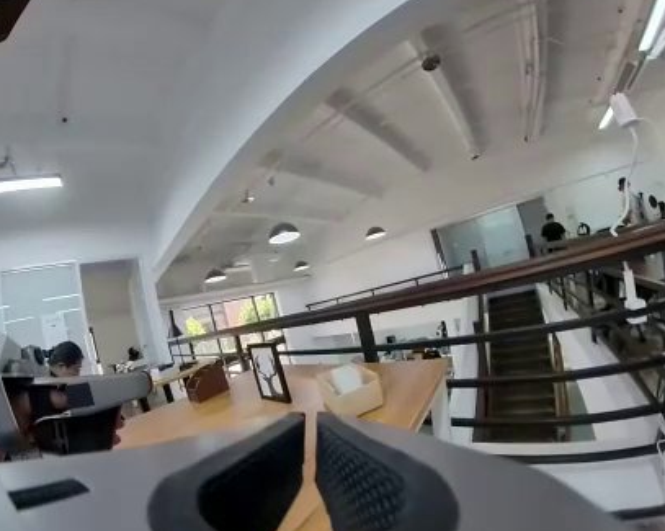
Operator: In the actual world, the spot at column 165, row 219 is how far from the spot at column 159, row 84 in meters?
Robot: Roughly 1.67 metres.
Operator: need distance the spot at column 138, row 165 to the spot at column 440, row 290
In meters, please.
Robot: Roughly 4.35 metres.
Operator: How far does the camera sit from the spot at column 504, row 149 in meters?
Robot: Roughly 4.97 metres.
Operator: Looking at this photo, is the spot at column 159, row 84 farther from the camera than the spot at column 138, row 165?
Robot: No.
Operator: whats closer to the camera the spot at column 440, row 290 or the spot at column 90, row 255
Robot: The spot at column 440, row 290.
